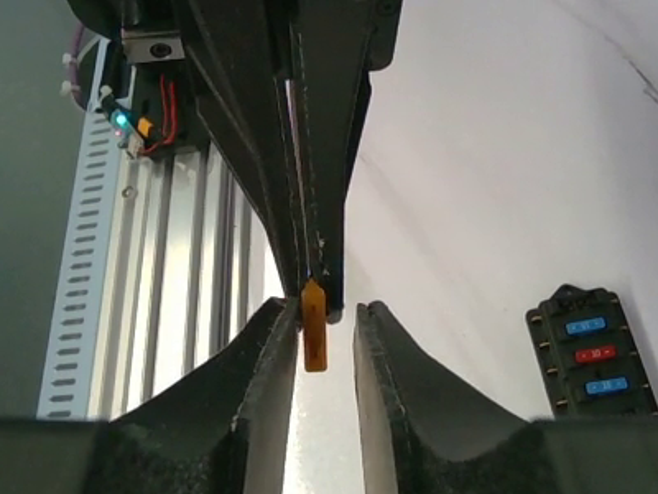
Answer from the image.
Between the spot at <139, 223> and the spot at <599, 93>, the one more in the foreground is the spot at <599, 93>.
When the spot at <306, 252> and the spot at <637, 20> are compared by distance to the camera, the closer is the spot at <306, 252>.
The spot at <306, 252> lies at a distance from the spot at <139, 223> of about 368 millimetres.
